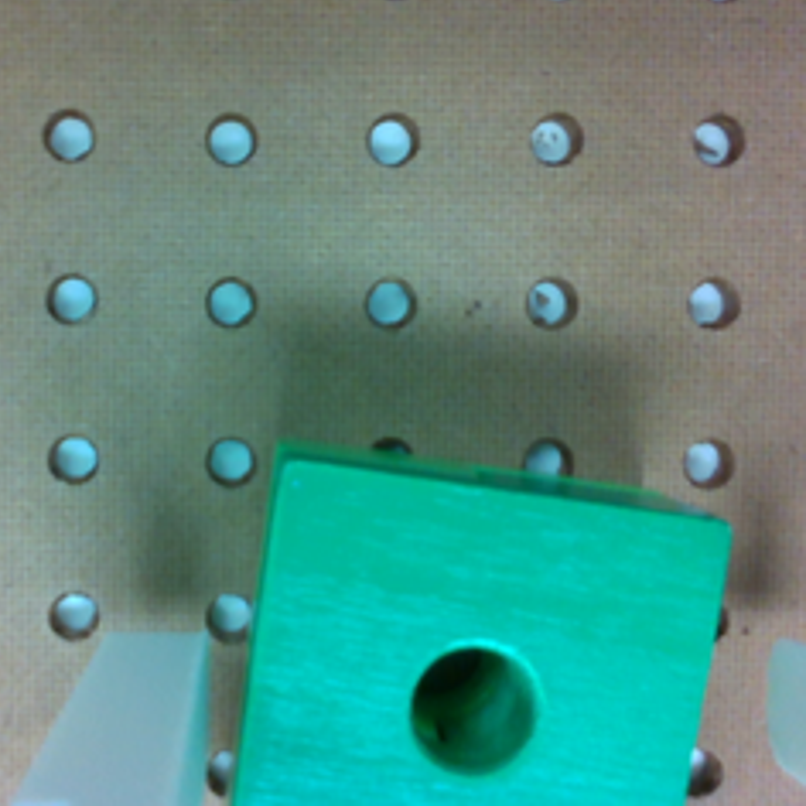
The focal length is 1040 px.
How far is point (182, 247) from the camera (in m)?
0.165
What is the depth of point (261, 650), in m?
0.136
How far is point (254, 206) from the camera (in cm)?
16.4
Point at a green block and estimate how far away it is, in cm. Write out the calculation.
Position in the image: (476, 636)
Edge pixels: (254, 622), (704, 682)
Size in pixels = √((704 - 254)² + (682 - 622)²) = 454 px
Physical size ≈ 5.9 cm
Depth = focal length × physical size / size in pixels = 1040 × 5.9 / 454 = 13.5 cm
